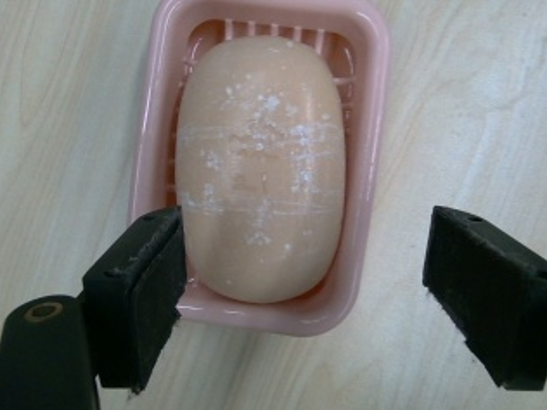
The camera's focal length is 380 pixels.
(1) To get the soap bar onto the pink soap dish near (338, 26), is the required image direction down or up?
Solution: up
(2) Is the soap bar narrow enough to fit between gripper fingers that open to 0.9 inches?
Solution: no
